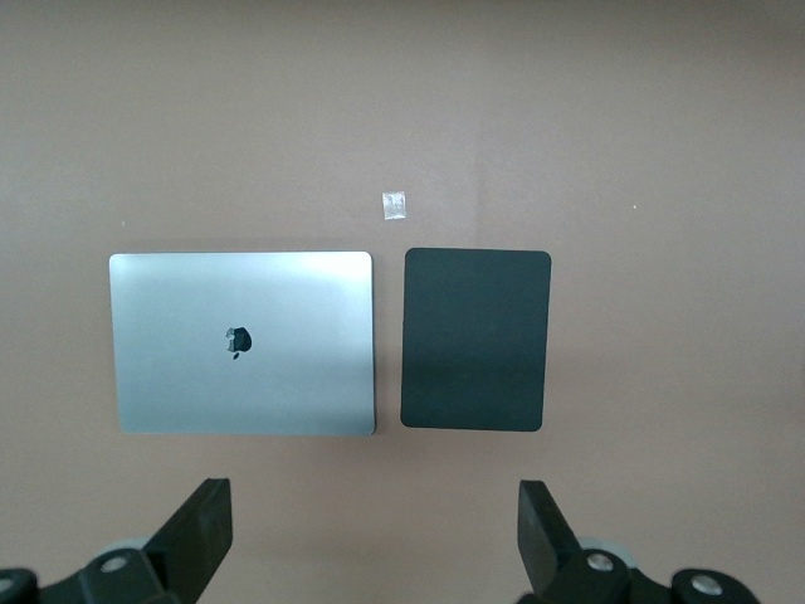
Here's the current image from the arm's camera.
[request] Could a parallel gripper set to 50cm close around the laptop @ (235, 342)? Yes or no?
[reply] yes
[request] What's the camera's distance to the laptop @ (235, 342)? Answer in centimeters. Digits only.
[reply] 56.3
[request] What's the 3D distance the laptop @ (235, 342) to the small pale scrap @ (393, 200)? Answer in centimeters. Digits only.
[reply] 24.3
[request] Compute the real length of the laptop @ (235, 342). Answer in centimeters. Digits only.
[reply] 30.7
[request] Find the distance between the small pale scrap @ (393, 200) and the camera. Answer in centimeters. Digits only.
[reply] 54.5
